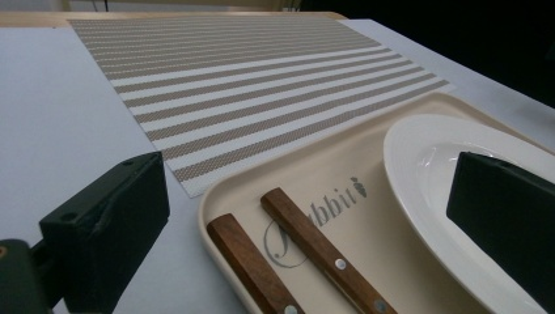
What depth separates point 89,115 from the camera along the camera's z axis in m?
0.214

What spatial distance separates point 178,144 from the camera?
0.214 metres

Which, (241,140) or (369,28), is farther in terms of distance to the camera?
(369,28)

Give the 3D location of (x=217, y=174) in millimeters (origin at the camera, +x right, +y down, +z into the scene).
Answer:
(-42, 12, 201)

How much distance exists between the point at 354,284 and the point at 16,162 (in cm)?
21.0

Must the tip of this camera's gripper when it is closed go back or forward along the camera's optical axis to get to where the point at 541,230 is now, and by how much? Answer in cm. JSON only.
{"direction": "back", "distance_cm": 4.3}

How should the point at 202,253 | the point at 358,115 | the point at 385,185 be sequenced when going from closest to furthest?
the point at 202,253, the point at 385,185, the point at 358,115

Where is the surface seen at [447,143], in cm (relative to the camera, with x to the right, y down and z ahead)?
(15.5, -1.3, 25.8)

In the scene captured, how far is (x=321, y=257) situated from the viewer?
157 mm

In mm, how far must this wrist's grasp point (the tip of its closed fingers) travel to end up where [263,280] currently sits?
66

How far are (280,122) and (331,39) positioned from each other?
289 millimetres

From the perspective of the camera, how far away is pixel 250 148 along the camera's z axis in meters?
0.229

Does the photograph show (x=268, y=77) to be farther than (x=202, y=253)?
Yes

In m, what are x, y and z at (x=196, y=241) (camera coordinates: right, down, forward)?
(-0.046, 0.048, 0.161)

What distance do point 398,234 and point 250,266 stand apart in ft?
0.364

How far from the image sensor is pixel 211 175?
7.83 inches

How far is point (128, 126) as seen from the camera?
216 millimetres

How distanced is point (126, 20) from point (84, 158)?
0.821 feet

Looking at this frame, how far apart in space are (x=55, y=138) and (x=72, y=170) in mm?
35

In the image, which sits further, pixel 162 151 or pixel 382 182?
pixel 382 182

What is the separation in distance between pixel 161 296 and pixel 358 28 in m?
0.591

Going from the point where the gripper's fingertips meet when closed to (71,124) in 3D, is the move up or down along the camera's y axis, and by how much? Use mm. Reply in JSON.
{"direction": "up", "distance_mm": 25}

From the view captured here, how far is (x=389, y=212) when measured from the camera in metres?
0.209

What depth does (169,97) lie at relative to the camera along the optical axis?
0.255 metres

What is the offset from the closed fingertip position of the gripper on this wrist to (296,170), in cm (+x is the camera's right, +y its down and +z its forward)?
(0.5, 0.8, 10.6)

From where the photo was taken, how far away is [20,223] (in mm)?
146

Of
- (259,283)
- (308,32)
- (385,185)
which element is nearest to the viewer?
(259,283)
